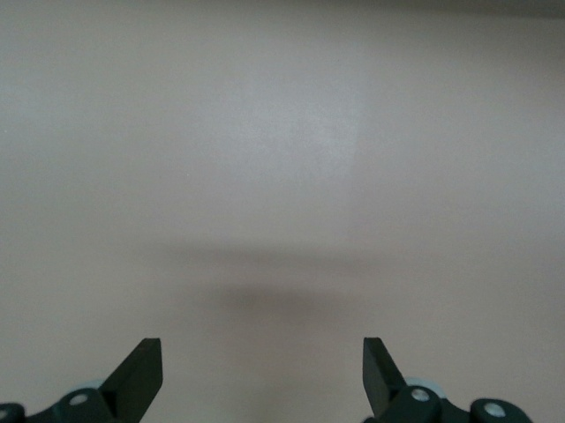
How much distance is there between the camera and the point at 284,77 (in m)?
0.536

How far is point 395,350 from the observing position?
590 mm

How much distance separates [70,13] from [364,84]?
18.52 inches

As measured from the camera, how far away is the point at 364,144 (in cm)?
54.8

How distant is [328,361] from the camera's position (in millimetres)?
595

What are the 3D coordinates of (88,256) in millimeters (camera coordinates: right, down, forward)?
(-334, 71, 578)

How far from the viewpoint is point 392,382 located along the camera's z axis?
0.376 feet

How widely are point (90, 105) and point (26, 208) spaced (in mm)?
207

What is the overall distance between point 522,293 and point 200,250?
0.549m

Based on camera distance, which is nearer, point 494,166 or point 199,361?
point 494,166

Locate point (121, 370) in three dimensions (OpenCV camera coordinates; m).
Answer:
(-0.058, 0.055, 0.120)

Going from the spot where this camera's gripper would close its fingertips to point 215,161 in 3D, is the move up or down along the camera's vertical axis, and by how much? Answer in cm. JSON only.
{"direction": "up", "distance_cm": 14.9}

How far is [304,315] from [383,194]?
0.244m

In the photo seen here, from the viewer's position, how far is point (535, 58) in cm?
52.8

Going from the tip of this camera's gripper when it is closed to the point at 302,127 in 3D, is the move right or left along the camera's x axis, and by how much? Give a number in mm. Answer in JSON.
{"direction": "right", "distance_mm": 38}

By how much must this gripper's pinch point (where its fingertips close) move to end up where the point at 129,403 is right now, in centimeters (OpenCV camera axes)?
(-4.5, 0.5, -4.4)

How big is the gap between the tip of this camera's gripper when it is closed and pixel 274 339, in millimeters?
454

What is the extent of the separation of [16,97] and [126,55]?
193 mm

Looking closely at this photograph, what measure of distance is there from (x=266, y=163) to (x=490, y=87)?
37.3 cm

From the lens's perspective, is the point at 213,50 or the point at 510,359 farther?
the point at 510,359

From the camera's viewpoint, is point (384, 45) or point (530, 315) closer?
point (384, 45)

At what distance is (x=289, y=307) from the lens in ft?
1.916

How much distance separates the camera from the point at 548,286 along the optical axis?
574 mm

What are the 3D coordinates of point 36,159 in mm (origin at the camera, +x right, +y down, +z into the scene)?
(-409, -93, 557)

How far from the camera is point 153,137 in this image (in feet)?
1.805
